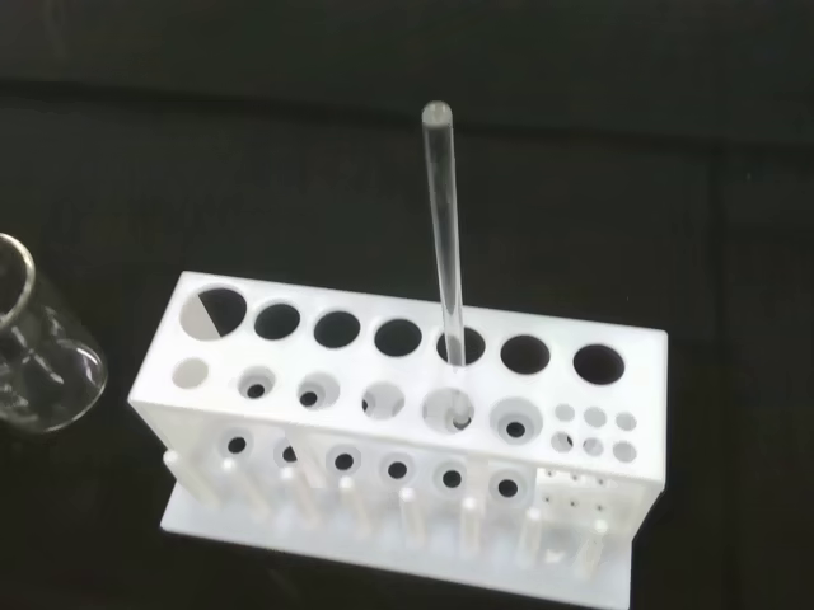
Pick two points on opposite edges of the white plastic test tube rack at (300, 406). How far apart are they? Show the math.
True size ≈ 22.5 cm
Edge pixels: (132, 404), (665, 473)
Apparent size = √((665 - 132)² + (473 - 404)²) = 537 px
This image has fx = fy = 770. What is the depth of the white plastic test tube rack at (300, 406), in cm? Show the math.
Depth = focal length × true size / apparent size = 770 × 22.5 / 537 = 32.3 cm
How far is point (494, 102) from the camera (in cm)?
55.2
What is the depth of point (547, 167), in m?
0.516
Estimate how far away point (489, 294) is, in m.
0.463
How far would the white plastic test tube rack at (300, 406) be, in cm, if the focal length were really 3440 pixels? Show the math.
Depth = focal length × true size / apparent size = 3440 × 22.5 / 537 = 144.1 cm
